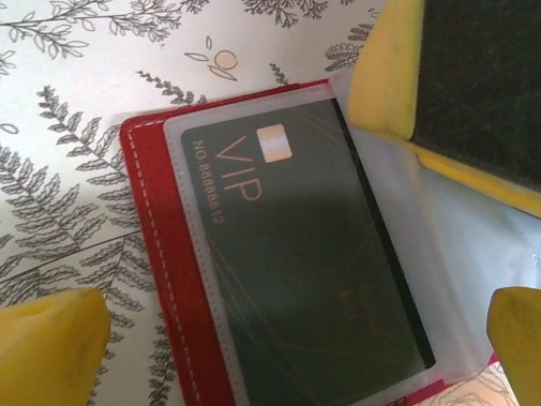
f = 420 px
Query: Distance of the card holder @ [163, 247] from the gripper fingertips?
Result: My estimate: 4.7 cm.
